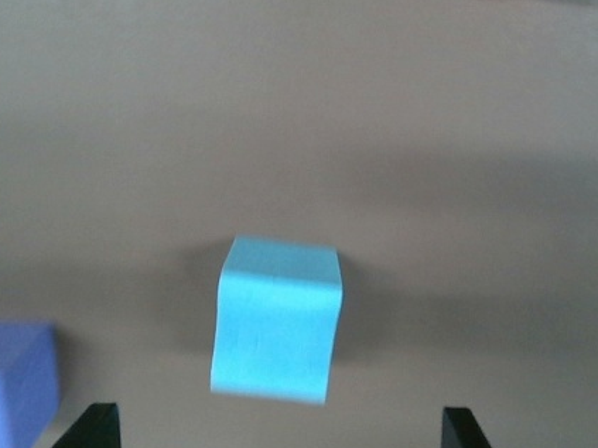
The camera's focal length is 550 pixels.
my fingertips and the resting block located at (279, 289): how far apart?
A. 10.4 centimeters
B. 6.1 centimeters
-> A. 10.4 centimeters
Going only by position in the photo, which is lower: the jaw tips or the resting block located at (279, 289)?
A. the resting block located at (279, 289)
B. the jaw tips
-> B. the jaw tips
